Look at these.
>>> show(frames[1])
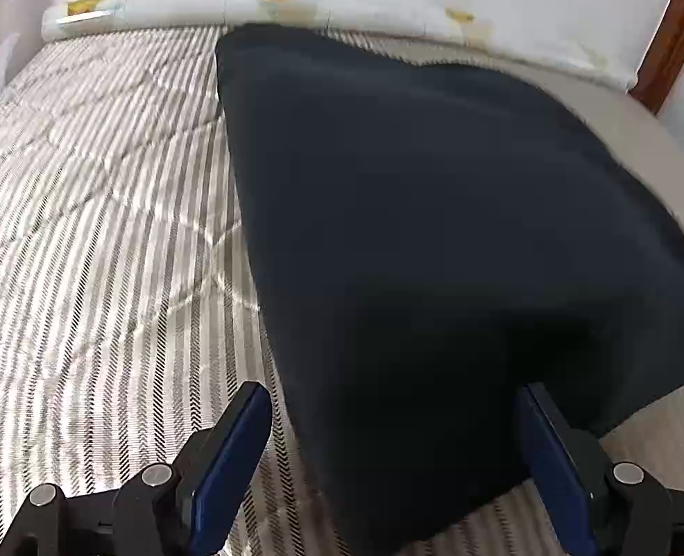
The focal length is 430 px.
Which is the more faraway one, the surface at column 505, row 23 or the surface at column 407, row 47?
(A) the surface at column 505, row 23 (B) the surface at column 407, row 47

(A) the surface at column 505, row 23

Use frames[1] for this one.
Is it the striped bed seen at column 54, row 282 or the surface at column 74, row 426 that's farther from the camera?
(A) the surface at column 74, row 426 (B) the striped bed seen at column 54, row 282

(B) the striped bed seen at column 54, row 282

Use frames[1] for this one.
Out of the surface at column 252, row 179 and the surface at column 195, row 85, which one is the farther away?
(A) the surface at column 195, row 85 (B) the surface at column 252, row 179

(A) the surface at column 195, row 85

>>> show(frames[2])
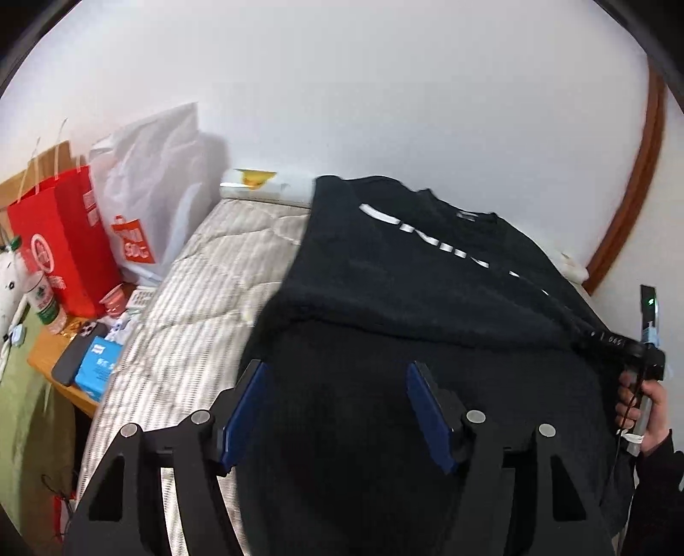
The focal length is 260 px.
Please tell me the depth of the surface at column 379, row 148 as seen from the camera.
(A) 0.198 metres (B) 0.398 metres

(B) 0.398 metres

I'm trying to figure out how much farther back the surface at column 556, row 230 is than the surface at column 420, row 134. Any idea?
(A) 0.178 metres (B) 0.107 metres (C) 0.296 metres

(B) 0.107 metres

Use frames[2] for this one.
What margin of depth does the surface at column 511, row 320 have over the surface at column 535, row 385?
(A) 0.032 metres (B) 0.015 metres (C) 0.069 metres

(C) 0.069 metres

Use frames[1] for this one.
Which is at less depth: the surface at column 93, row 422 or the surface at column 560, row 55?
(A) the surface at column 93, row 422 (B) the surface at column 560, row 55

(A) the surface at column 93, row 422

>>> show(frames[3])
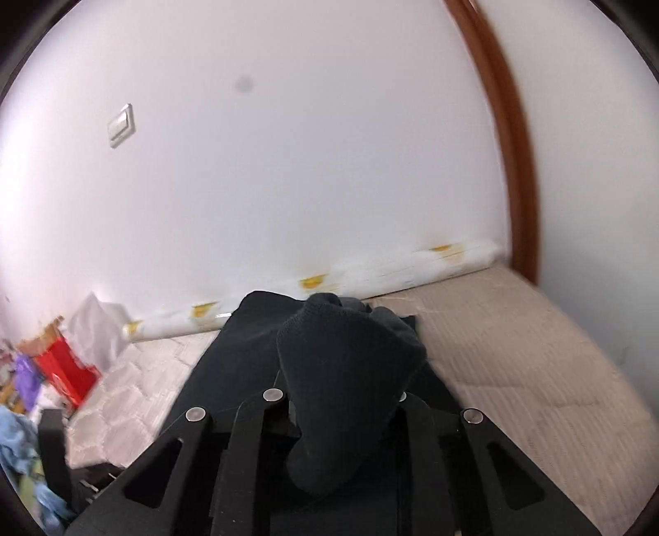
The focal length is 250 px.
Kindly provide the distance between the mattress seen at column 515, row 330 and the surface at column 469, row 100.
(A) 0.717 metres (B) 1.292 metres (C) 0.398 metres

(C) 0.398 metres

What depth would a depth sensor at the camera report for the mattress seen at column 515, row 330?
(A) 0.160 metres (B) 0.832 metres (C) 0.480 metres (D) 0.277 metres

(D) 0.277 metres

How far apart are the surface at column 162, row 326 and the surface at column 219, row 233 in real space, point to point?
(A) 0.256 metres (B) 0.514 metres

(A) 0.256 metres

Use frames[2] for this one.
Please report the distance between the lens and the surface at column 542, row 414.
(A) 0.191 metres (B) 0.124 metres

(A) 0.191 metres

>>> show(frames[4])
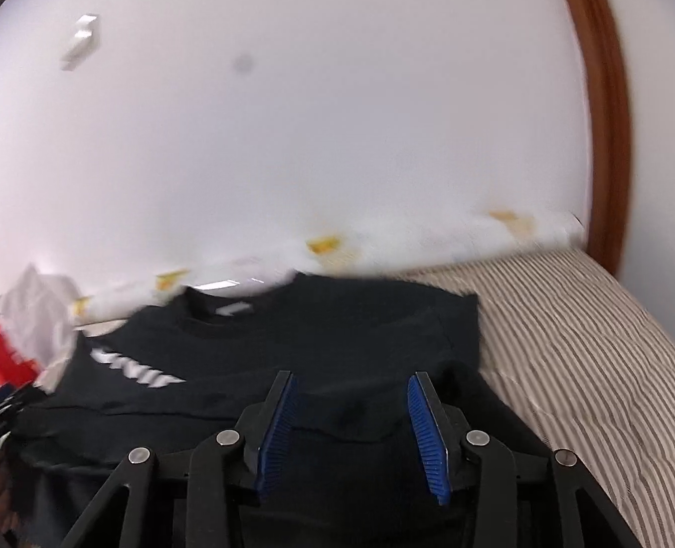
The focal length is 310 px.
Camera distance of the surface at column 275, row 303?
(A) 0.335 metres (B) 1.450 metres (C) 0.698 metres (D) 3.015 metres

(A) 0.335 metres

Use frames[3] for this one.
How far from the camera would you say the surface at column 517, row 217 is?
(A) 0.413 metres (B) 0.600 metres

(A) 0.413 metres

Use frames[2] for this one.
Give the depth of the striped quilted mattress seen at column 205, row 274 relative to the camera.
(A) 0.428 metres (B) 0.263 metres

(B) 0.263 metres

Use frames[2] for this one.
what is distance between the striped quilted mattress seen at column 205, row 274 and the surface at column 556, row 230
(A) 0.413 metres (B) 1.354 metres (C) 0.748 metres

(C) 0.748 metres

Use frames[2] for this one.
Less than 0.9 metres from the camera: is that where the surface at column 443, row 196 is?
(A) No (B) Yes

(B) Yes

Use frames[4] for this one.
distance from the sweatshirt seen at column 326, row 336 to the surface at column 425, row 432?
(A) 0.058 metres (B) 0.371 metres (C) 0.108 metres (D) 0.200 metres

(D) 0.200 metres

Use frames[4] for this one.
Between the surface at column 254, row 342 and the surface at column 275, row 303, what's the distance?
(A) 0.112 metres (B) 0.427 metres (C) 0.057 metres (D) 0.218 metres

(C) 0.057 metres

